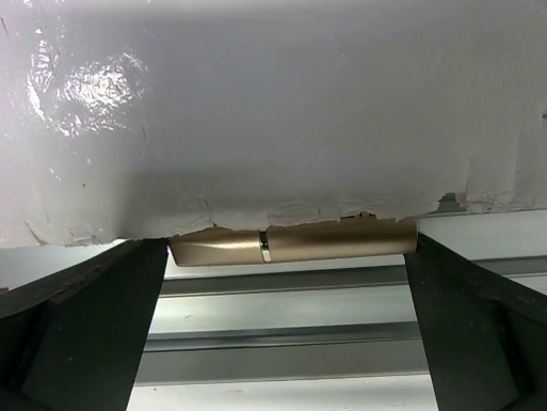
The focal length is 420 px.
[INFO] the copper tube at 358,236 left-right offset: Right 1 inch
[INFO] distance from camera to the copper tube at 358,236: 5 inches
